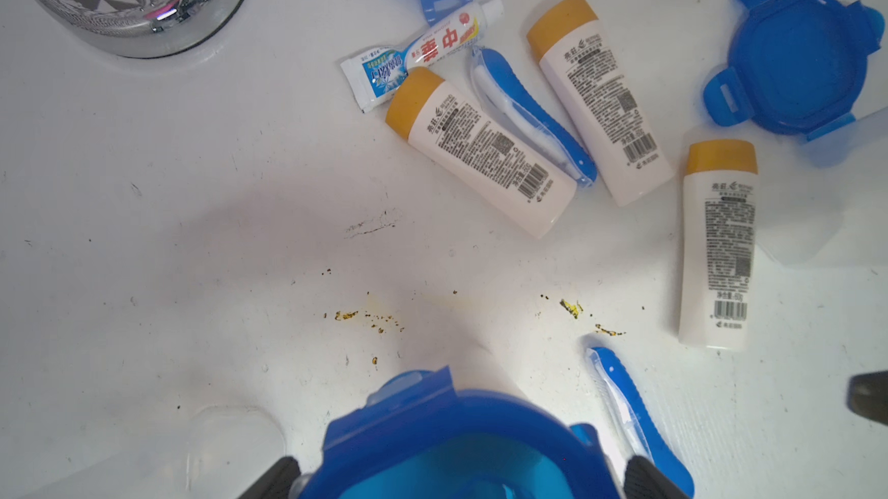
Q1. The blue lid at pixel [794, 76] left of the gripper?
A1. Nope

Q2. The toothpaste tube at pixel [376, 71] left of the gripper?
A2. Yep

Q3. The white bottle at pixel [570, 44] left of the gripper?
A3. Nope

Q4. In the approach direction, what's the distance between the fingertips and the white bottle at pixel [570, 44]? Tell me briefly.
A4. 0.181 meters or so.

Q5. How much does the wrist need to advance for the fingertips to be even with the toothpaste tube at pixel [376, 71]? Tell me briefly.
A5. Approx. 0.186 meters.

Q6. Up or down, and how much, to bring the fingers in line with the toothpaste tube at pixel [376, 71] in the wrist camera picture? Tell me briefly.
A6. A correction of 0.098 meters up.

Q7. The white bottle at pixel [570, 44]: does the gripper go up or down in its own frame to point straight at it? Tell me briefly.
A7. You'd move up.

